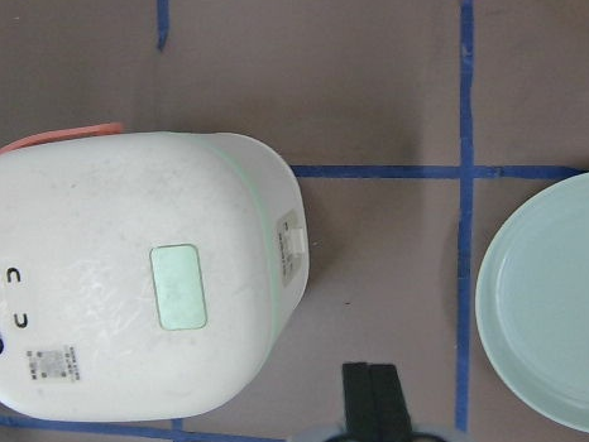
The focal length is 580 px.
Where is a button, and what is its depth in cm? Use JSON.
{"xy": [175, 263], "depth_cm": 30.5}
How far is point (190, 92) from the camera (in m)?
0.485
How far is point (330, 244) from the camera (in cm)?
48.0
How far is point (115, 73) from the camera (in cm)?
49.4
